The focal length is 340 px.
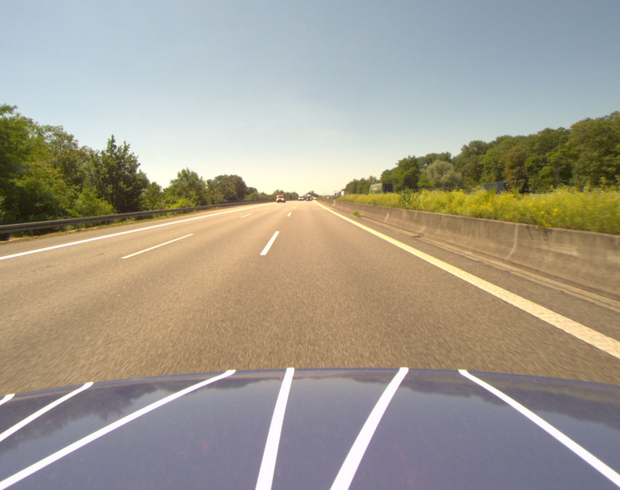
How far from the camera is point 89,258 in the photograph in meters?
9.71

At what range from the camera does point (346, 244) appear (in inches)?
441

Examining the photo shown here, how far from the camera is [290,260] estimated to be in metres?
8.86

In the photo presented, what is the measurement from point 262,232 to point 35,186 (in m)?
18.5

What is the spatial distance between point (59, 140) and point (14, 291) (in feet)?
195

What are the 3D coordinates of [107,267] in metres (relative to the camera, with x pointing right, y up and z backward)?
(-5.22, -0.54, -8.46)

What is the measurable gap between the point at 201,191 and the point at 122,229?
104 feet

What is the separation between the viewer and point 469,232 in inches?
356

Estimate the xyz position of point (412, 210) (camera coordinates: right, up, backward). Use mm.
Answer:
(4256, 1513, -14328)

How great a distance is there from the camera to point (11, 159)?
1663 cm

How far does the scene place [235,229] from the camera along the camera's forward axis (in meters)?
17.6

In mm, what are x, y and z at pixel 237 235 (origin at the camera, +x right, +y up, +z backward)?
(-3208, 453, -14581)

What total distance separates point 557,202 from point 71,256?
13.1 m

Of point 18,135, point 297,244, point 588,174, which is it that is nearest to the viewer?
point 297,244

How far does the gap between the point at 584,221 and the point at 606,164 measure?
9483 cm

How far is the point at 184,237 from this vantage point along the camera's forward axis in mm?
14350

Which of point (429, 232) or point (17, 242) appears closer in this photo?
point (429, 232)

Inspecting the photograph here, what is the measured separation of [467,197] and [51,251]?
15493mm

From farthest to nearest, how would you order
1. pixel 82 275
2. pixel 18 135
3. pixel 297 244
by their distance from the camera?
pixel 18 135 → pixel 297 244 → pixel 82 275

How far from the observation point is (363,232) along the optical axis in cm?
1444

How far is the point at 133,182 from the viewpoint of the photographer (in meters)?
33.0

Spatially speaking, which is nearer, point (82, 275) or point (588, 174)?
point (82, 275)

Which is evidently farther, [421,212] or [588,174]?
[588,174]
